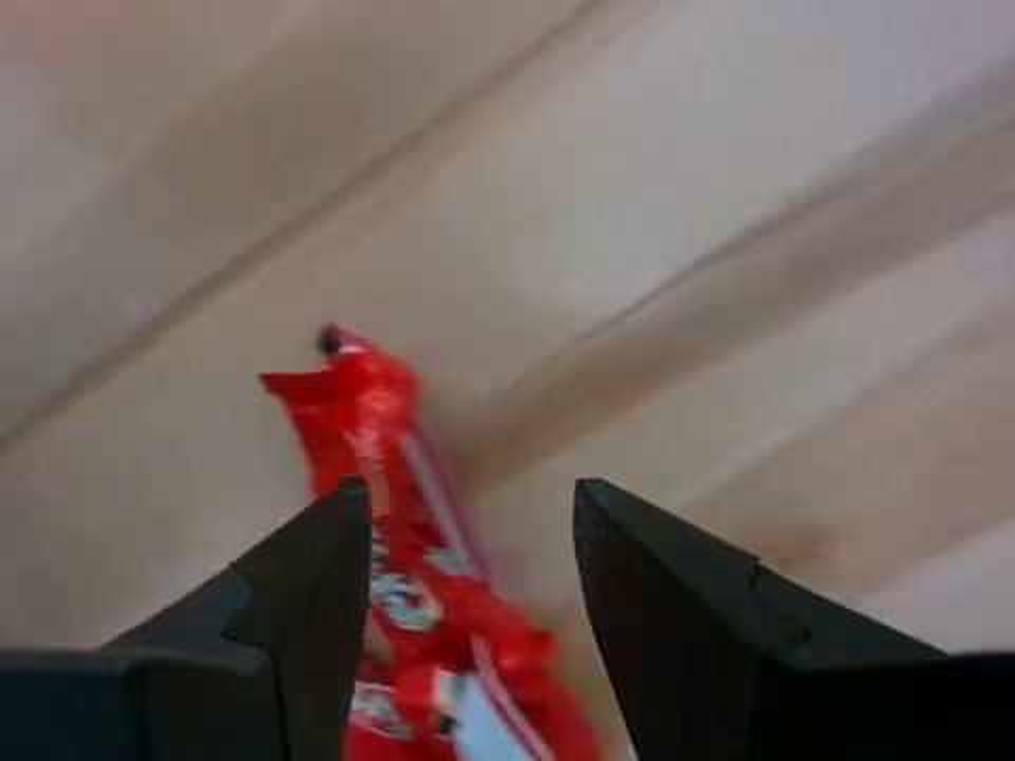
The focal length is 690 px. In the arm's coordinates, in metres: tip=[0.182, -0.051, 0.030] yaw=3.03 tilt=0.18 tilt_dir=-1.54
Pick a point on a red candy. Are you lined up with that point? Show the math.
Red candy: pixel (404, 561)
Spot straight below the gripper: (464, 442)
Error right in the picture ≈ -0.013 m
Error up in the picture ≈ -0.020 m
Picture right, in the arm's axes = (cos(yaw), sin(yaw)) = (cos(3.03), sin(3.03)) = (-0.994, 0.111)
Picture up, in the arm's axes = (-sin(yaw), cos(yaw)) = (-0.111, -0.994)
Move = error right × picture right + error up × picture up = -0.013 × (-0.994, 0.111) + (-0.020) × (-0.111, -0.994) = (0.015, 0.018) m
New position = tip + move = (0.182, -0.051) + (0.015, 0.018) = (0.197, -0.033) m
Length of the move = √(0.015² + 0.018²) = 0.023 m
Lined up (within 0.02 m)? 0.023 ≥ 0.02, so no
